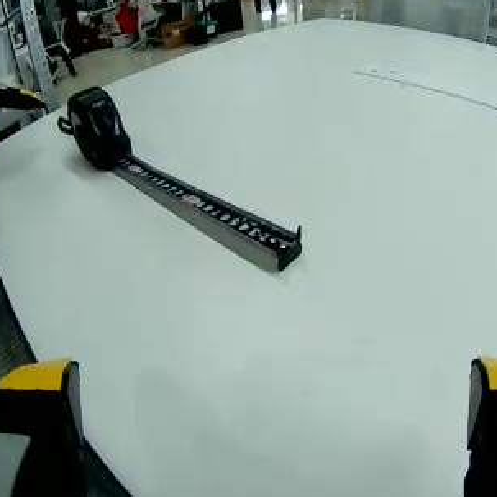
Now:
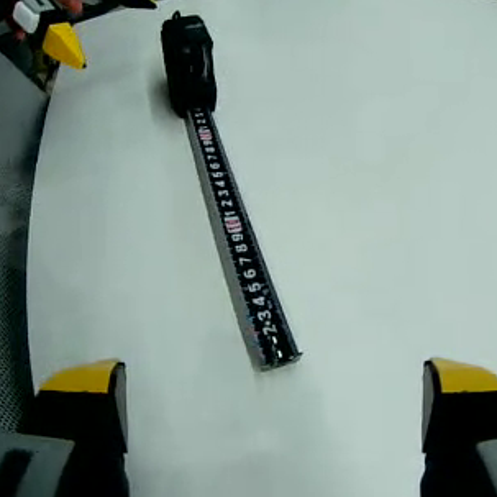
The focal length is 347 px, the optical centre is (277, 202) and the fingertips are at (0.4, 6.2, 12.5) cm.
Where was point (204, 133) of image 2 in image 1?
[133, 168]
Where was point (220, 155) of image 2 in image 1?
[155, 172]
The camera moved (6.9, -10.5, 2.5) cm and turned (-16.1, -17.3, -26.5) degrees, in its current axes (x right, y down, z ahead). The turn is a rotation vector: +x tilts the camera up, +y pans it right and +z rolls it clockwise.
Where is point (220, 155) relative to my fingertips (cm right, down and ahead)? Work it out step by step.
Match in image 1: (155, 172)
Lens distortion: small
Corrected for the turn = (155, 172) rotated by (16.1, 17.3, 26.5) degrees = (306, 45)
Shift in y = 45 − 155 = -110 px
Pixels from centre = 45 − 202 = -157 px
Depth = (focal length × move down − pixels from centre × move ahead) ÷ shift = (347 × (-10.5) − (-157) × 2.5) ÷ (-110) = (-3643.5 − (-392.5)) ÷ (-110) = -3251 ÷ (-110) = 29.6 cm
Right of the camera = (x − centre x) × depth ÷ focal length = (220 − 277) × 29.6 ÷ 347 = -4.9 cm
Down from the camera = (y − centre y) × depth ÷ focal length = (155 − 202) × 29.6 ÷ 347 = -4.0 cm
From the fingertips = (right, down, depth) − fingertips = (-4.9, -4.0, 29.6) − (0.4, 6.2, 12.5) = (-5.3, -10.2, 17.1) cm
If I closed now, would that point be between the fingertips? no
